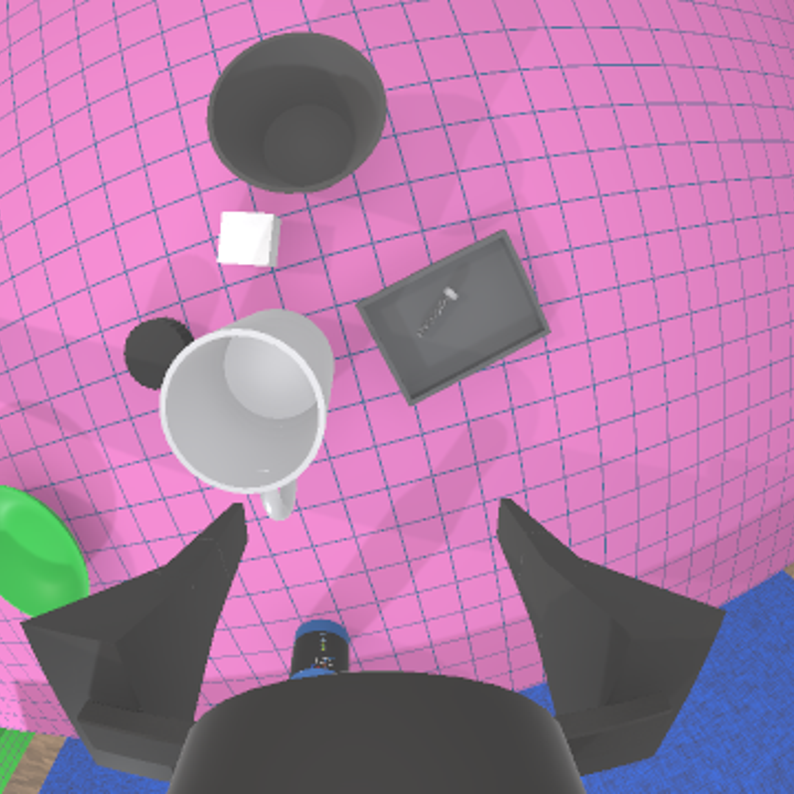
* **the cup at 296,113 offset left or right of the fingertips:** left 4.7 cm
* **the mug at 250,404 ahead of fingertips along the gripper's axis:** 16.7 cm
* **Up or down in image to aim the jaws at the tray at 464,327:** up
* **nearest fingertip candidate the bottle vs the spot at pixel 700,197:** the bottle
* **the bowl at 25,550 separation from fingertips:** 38.2 cm
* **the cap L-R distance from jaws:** left 14.0 cm
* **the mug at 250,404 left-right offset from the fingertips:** left 8.1 cm
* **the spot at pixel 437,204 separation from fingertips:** 22.1 cm
